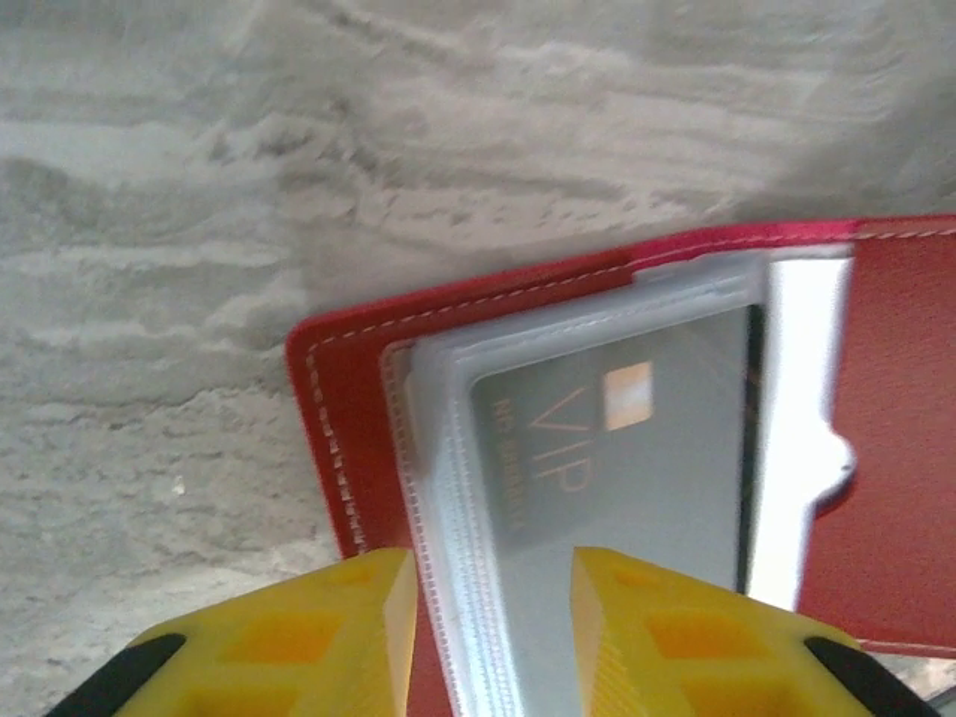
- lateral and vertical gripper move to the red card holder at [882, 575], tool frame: Right by 9 centimetres, then down by 3 centimetres.
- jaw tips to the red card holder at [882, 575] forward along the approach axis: 3 centimetres.
